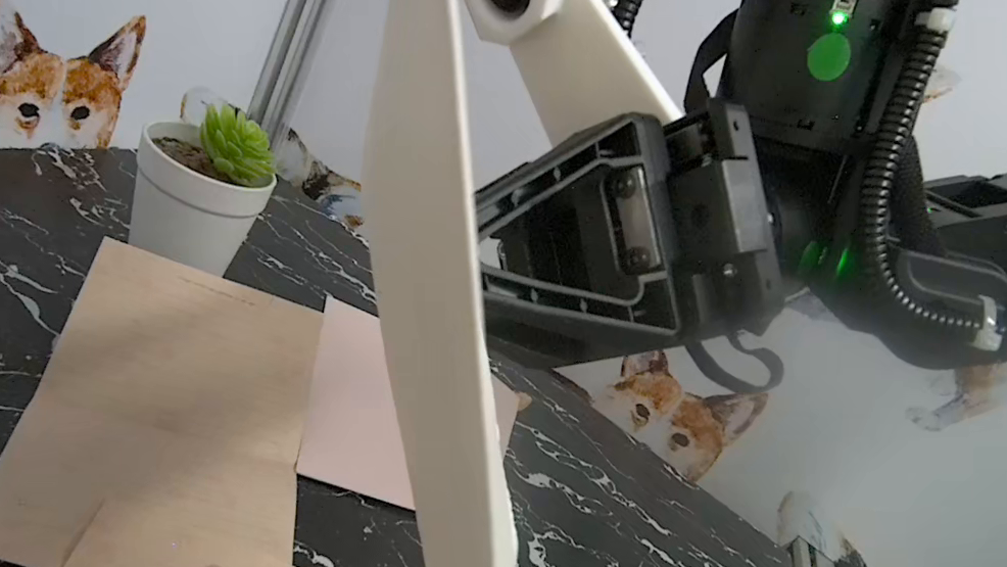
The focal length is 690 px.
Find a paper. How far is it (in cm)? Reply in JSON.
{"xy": [179, 371], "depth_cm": 39.5}
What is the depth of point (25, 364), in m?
0.37
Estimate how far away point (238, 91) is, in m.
0.76
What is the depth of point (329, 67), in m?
0.77
